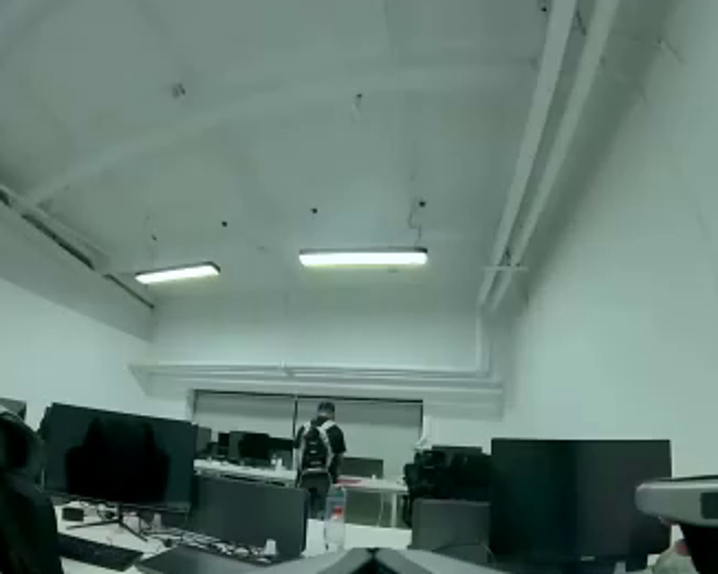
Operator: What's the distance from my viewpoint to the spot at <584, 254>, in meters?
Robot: 2.157 m
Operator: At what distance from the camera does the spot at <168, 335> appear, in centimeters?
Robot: 499.3 cm
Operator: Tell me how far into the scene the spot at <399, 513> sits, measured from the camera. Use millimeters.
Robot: 3001 mm
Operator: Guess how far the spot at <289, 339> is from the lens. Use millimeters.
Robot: 4484 mm
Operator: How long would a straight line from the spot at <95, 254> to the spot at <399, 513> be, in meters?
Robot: 5.378 m
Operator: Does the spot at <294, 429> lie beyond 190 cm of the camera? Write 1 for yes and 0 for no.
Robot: 1
